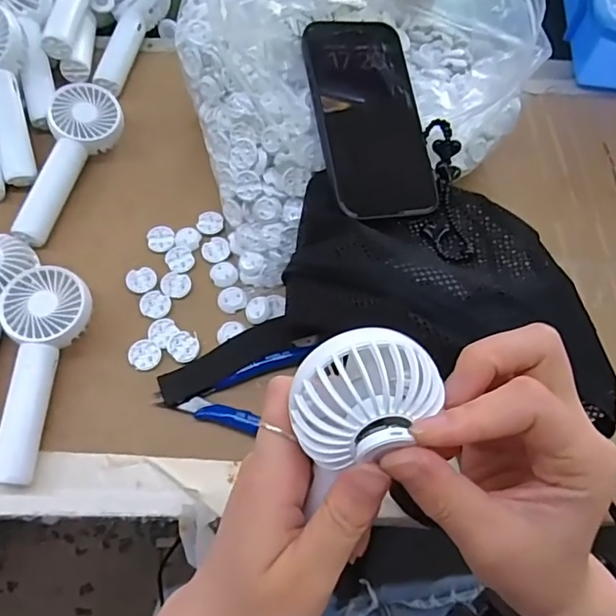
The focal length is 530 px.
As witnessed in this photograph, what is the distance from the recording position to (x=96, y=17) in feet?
1.691

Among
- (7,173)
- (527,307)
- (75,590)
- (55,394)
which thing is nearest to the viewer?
(527,307)

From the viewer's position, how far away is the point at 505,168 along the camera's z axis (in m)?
0.483

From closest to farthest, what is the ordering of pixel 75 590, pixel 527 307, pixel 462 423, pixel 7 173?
1. pixel 462 423
2. pixel 527 307
3. pixel 7 173
4. pixel 75 590

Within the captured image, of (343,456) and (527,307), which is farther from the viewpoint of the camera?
(527,307)

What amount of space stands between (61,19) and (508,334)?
0.465 meters

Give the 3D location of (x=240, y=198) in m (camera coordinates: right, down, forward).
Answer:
(-0.050, -0.081, 0.395)

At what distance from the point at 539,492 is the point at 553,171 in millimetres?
370

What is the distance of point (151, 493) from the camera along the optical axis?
1.126 feet

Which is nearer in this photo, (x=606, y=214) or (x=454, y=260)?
(x=454, y=260)

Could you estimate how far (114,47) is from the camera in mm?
488

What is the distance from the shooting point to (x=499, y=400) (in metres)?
0.182

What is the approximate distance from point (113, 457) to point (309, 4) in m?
0.357

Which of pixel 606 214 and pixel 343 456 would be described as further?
pixel 606 214

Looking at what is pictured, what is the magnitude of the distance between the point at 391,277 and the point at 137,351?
19.0cm

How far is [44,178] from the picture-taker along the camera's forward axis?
0.411m

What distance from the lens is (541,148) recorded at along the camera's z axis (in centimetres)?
48.9

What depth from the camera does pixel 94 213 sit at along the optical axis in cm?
42.9

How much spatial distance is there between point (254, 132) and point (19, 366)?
226 millimetres

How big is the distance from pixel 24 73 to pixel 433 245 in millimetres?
370

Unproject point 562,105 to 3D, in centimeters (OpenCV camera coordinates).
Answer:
(23.8, -19.0, 49.8)

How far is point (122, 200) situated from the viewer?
43.4 centimetres

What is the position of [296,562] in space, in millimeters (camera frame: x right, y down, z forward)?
(-4, 92, 191)
